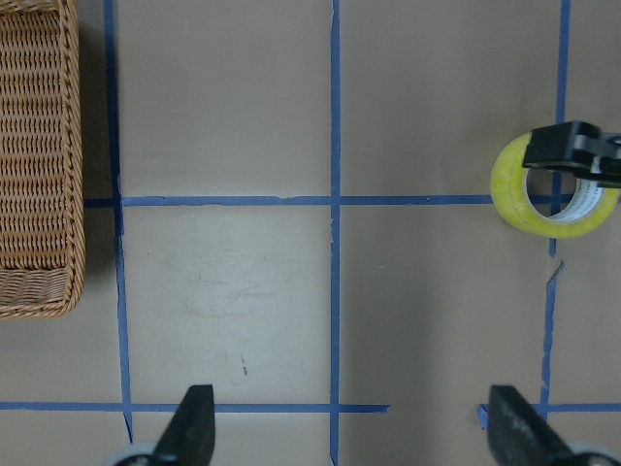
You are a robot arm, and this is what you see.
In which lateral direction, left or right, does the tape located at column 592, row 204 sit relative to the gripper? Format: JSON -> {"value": "right"}
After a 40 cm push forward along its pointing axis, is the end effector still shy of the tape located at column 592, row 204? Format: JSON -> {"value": false}
